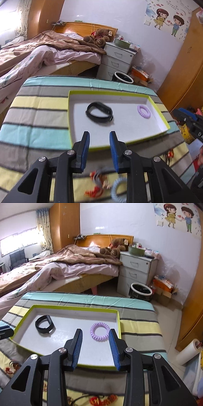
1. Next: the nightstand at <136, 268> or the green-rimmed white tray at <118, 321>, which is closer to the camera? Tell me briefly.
The green-rimmed white tray, by the look of it.
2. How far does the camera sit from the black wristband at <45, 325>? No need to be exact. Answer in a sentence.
Its depth is about 0.24 m.
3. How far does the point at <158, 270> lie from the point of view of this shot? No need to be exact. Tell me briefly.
Looks like 1.15 m.
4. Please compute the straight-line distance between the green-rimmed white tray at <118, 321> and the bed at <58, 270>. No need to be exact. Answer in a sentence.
I get 0.69 m.
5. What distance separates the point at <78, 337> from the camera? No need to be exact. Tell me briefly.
About 0.10 m from the camera.
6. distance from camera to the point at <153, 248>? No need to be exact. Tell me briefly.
About 1.09 m from the camera.
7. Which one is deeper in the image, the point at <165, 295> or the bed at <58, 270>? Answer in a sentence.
The point at <165, 295> is the more distant one.
